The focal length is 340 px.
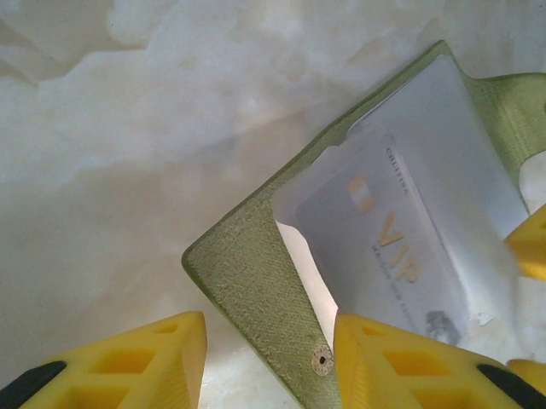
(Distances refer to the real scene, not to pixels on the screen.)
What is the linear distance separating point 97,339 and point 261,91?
0.101 meters

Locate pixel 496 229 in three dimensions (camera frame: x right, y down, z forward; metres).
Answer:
(0.114, 0.011, 0.165)

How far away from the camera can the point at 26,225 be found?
9.7 centimetres

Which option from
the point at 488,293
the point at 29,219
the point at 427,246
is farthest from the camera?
the point at 488,293

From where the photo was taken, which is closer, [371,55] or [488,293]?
[371,55]

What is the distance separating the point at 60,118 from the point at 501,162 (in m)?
0.194

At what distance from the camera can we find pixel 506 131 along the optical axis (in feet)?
0.556

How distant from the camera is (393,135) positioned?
136mm

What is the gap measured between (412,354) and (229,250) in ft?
0.198

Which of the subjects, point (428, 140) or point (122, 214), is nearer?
point (122, 214)

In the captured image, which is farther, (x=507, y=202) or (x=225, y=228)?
(x=507, y=202)

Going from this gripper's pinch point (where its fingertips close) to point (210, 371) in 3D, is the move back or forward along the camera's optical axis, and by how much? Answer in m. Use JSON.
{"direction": "forward", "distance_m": 0.023}

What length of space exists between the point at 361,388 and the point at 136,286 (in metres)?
0.074

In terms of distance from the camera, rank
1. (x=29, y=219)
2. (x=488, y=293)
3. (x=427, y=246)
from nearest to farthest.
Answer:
(x=29, y=219) → (x=427, y=246) → (x=488, y=293)

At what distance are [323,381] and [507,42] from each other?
19.2 cm

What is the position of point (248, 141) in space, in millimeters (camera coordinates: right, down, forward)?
(-7, -24, 123)

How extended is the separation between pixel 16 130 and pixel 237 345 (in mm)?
98

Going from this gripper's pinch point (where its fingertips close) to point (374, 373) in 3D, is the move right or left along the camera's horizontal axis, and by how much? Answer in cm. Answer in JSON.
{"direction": "right", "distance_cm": 1.9}

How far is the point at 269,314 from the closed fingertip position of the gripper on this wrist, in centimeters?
1.8

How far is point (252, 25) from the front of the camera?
12.3cm

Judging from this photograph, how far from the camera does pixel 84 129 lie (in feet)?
0.338

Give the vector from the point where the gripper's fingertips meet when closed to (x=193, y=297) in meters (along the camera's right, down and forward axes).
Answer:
(-0.026, -0.003, 0.021)

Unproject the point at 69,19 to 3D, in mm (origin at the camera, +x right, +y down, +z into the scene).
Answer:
(-61, -58, 102)

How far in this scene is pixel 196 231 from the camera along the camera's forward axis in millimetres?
115

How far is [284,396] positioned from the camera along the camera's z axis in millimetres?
127

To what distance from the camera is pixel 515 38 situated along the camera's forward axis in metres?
0.177

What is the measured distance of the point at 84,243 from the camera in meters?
0.103
